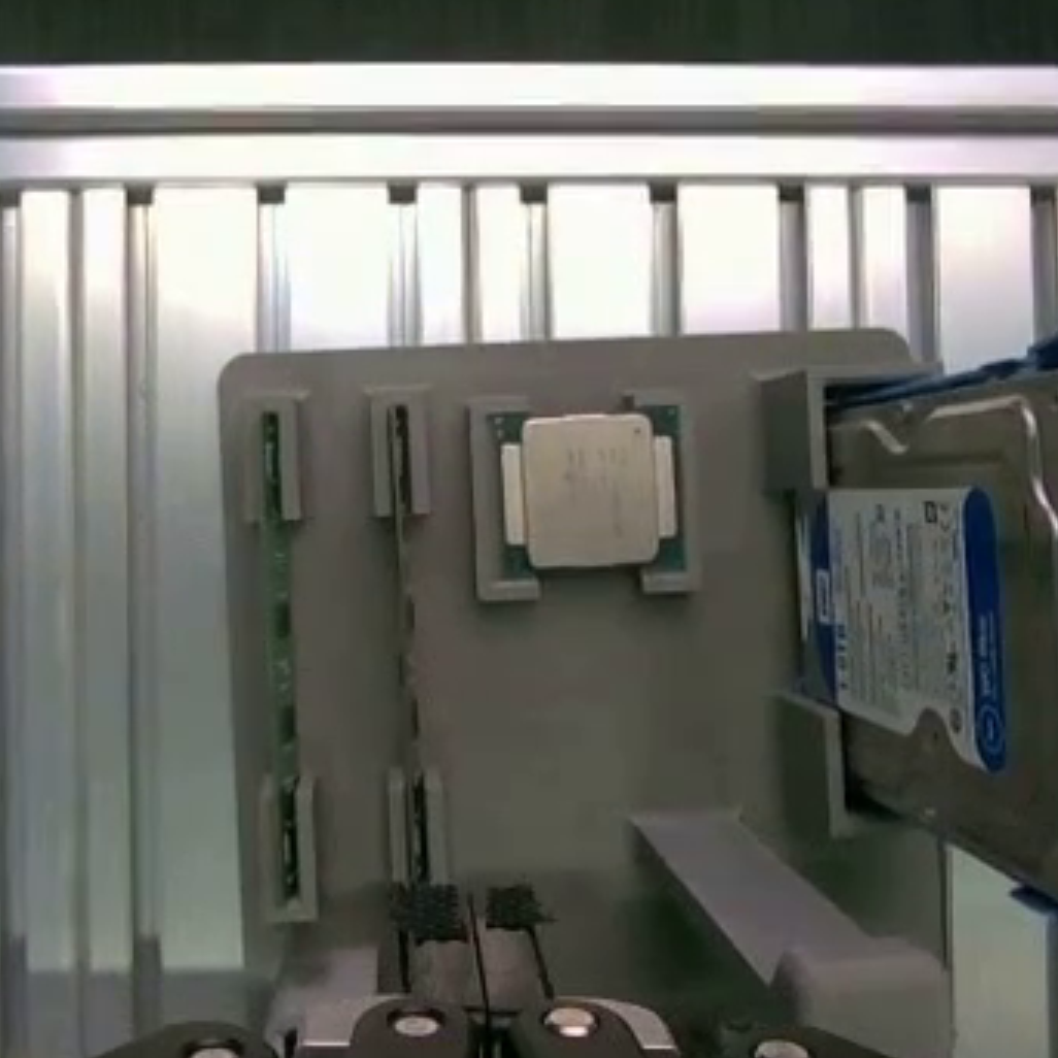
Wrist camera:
1. Suppose the robot is aiming for the hard drive but is positioned above the square silver processor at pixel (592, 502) by mistake. To fix this, should it move left or right?
right
2. Which side of the hard drive, left or right in the camera view, faces away from the square silver processor?
right
3. Suppose both were swapped for identical balls at the same spots. Which ball would appear tinier, the hard drive or the square silver processor?
the square silver processor
4. Consider two claims. First: the hard drive is farther from the lens than the square silver processor. Second: the square silver processor is farther from the lens than the hard drive. Which one is wrong, the first claim or the second claim?
the first claim
